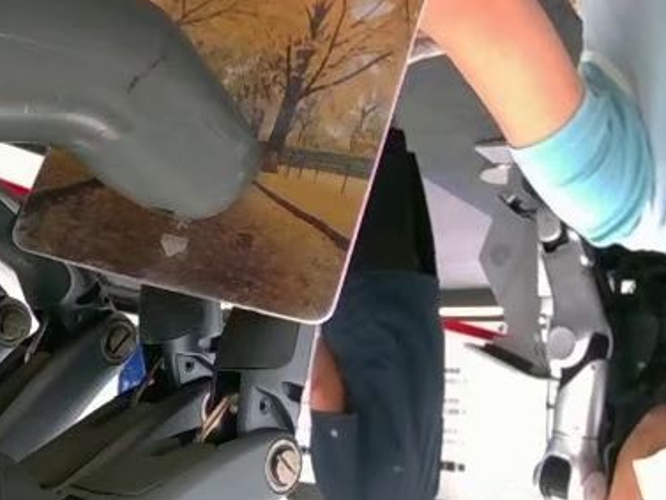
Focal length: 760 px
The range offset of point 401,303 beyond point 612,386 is 0.28 metres.
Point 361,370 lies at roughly 1.98 metres from the camera.
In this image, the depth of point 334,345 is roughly 2.00 metres.
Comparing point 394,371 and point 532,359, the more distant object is point 532,359.
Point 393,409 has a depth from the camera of 1.99 metres.
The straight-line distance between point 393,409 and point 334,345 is 0.22 metres.
